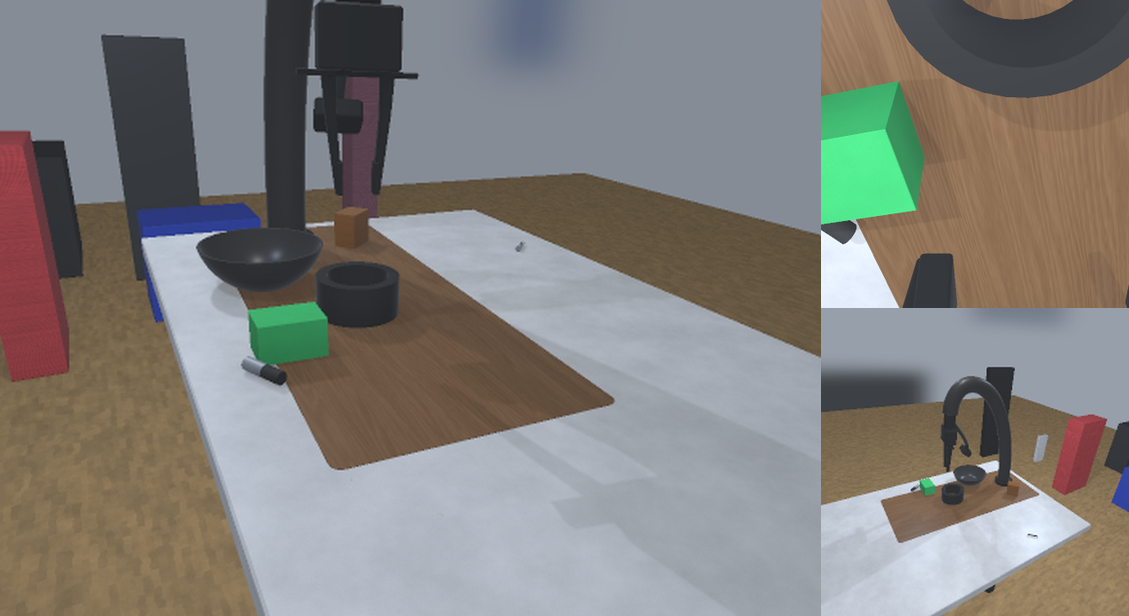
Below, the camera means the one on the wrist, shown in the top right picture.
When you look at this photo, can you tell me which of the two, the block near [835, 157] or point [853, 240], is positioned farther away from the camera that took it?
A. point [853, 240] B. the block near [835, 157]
A
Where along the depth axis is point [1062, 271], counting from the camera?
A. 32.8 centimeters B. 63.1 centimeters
A
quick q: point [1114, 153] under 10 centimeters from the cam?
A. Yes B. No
B
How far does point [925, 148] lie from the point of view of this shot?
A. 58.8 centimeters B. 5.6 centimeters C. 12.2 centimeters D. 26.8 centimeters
D
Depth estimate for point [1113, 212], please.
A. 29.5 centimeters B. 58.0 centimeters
A
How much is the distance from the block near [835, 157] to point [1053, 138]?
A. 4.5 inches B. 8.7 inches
A
